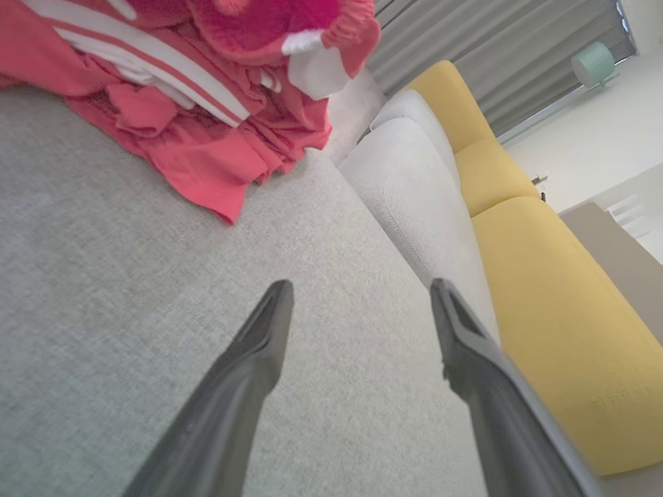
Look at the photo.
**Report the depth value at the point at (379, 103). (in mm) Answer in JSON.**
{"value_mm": 2974}

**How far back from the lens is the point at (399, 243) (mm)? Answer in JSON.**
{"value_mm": 665}

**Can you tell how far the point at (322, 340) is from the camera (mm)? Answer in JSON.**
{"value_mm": 228}

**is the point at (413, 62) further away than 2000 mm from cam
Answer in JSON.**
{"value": true}

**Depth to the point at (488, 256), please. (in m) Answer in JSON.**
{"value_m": 1.322}

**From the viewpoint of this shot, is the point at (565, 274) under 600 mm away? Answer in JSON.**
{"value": false}

